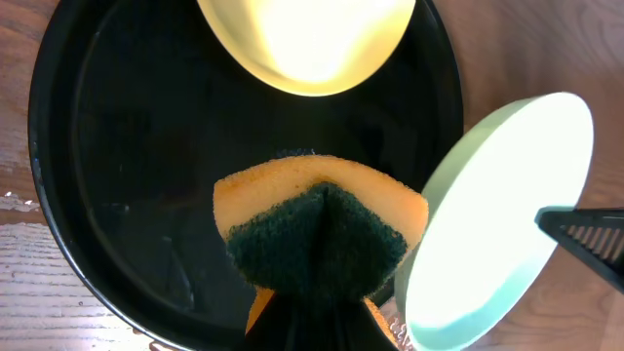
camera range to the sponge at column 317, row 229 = 2.8 inches.
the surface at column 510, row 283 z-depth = 11.2 inches.
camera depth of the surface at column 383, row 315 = 14.4 inches.
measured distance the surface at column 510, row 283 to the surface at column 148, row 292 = 12.0 inches.
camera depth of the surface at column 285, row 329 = 2.4 inches.
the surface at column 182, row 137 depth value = 9.0 inches.
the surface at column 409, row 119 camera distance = 13.1 inches.
